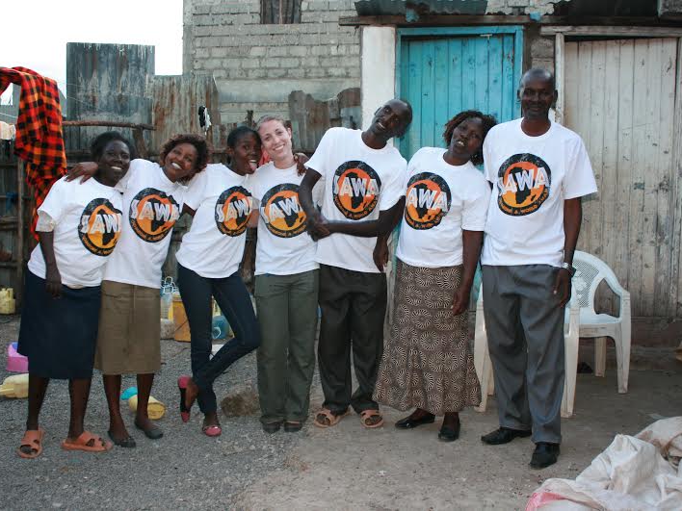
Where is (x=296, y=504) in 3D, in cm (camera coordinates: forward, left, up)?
(324, 20, -110)

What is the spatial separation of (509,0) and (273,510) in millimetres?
4471

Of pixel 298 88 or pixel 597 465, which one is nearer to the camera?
pixel 597 465

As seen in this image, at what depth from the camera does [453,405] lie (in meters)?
4.01

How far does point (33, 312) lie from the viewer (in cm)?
374

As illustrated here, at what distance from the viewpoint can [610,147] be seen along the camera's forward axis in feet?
19.8

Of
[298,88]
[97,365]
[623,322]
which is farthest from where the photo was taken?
[298,88]

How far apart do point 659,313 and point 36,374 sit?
4.81 meters

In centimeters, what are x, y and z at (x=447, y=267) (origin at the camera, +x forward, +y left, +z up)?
(395, -57, -6)

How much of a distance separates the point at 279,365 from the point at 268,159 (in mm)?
1295

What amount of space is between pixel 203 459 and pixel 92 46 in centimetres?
892

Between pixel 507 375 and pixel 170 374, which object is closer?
pixel 507 375

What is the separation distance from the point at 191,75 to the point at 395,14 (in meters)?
6.13

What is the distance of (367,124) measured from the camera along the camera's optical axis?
230 inches

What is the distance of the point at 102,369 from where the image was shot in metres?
3.88

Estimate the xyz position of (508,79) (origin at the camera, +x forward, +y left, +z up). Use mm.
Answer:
(5879, -1339, 1412)

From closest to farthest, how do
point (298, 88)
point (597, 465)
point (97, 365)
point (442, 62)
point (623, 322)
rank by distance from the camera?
point (597, 465) → point (97, 365) → point (623, 322) → point (442, 62) → point (298, 88)

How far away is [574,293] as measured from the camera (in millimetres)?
5187

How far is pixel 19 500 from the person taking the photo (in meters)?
3.30

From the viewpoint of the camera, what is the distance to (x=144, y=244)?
12.6ft

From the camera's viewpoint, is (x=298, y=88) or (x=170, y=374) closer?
(x=170, y=374)

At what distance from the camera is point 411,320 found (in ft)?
13.2

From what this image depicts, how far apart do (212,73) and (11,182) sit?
4472 mm
